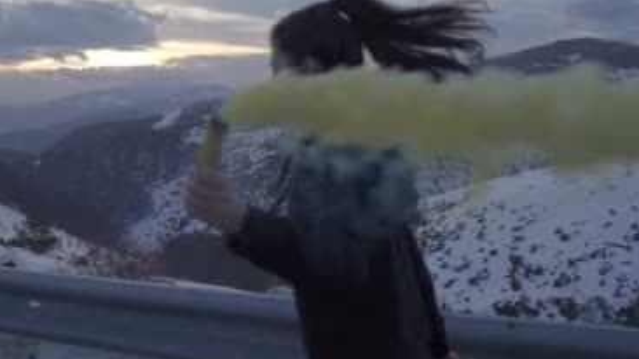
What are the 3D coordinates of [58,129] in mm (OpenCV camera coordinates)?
(-17970, -3425, 67453)

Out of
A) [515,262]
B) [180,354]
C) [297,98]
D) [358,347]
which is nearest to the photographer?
[297,98]

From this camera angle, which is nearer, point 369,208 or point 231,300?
point 369,208

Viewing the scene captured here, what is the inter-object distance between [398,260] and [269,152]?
0.48 metres

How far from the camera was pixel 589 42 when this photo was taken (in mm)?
3728

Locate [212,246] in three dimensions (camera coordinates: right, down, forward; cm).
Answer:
(-95, 59, 870)

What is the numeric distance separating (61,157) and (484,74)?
37.0 metres

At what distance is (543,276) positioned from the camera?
893cm

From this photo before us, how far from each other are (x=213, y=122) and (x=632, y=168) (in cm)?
95

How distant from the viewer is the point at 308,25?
2452 mm

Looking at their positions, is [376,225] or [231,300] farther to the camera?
[231,300]

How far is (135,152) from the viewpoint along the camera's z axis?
31567mm

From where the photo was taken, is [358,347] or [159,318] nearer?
[358,347]

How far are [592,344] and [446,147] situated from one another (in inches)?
70.3

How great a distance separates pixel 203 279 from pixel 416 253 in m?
5.83

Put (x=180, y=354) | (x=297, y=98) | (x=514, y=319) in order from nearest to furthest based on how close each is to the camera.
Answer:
1. (x=297, y=98)
2. (x=514, y=319)
3. (x=180, y=354)

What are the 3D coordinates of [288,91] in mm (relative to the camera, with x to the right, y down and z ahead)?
(-69, -199, 2230)

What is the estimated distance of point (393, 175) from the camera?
7.68 feet

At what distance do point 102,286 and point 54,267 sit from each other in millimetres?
3950

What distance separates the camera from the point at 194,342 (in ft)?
14.8

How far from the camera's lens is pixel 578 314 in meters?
6.65

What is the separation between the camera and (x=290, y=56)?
2.44 meters

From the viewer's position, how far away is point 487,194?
231 cm
